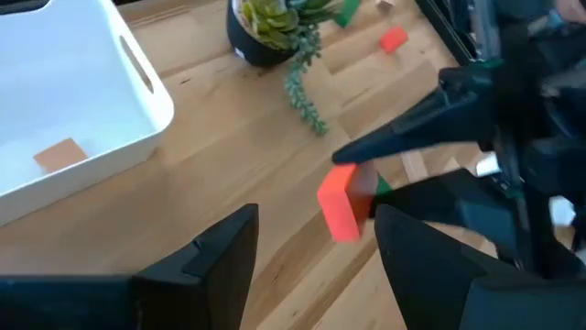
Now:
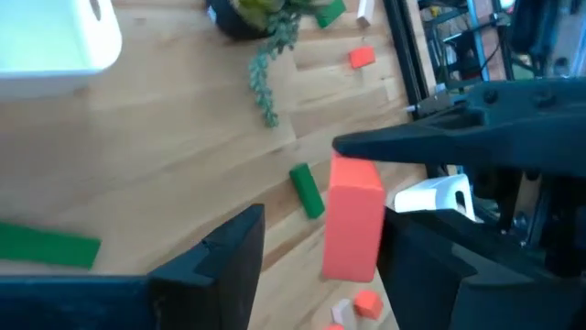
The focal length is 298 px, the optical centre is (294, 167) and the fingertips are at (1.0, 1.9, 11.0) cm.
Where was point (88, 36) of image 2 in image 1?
[148, 108]
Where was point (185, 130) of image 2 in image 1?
[245, 161]
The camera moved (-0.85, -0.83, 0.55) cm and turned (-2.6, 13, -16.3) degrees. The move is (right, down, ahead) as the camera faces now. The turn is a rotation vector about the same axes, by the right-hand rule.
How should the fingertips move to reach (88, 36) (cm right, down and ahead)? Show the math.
Match in image 1: (148, 108)
Lens distortion: small
With the camera's turn undone = (148, 108) rotated by (2.6, -13, 16.3) degrees = (80, 28)
Shift in x = 80 - 88 = -8 px, too small to triangulate
Depth ≈ 23.4 cm
Right of the camera ≈ -16.5 cm
Down from the camera ≈ -10.5 cm
From the fingertips = (right, down, depth) - fingertips = (-16.5, -10.5, 23.4) - (1.0, 1.9, 11.0) = (-17.5, -12.4, 12.4) cm
Between the fingers? no
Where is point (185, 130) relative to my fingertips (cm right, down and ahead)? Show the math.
Match in image 1: (245, 161)
Lens distortion: small
With the camera's turn undone = (245, 161) rotated by (2.6, -13, 16.3) degrees = (178, 122)
Shift in y = 122 - 130 = -8 px, too small to triangulate
Depth ≈ 30.7 cm
Right of the camera = (x - centre x) * depth / focal length = (185 - 294) * 30.7 / 298 = -11.2 cm
Down from the camera = (y - centre y) * depth / focal length = (130 - 167) * 30.7 / 298 = -3.8 cm
From the fingertips = (right, down, depth) - fingertips = (-11.2, -3.8, 30.7) - (1.0, 1.9, 11.0) = (-12.2, -5.7, 19.7) cm
Between the fingers? no
